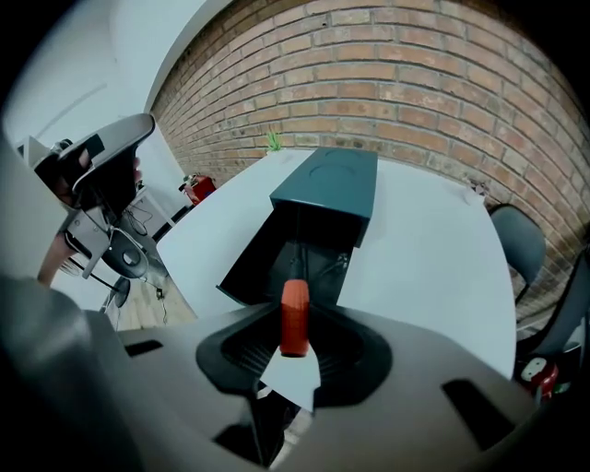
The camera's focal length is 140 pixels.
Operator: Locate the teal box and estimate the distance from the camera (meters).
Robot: [332, 183], 0.20 m
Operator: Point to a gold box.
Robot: I don't see the gold box anywhere in the frame.
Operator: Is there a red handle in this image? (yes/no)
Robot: Yes
